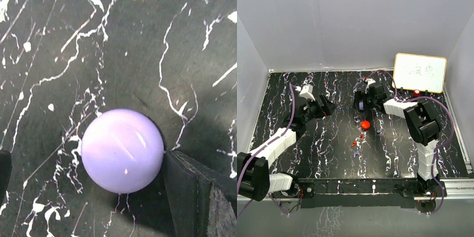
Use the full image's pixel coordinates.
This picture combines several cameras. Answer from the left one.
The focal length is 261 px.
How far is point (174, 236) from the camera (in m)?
0.156
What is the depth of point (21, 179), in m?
0.194
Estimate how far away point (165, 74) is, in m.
0.156
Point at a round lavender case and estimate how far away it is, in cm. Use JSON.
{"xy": [122, 150], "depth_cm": 14.4}
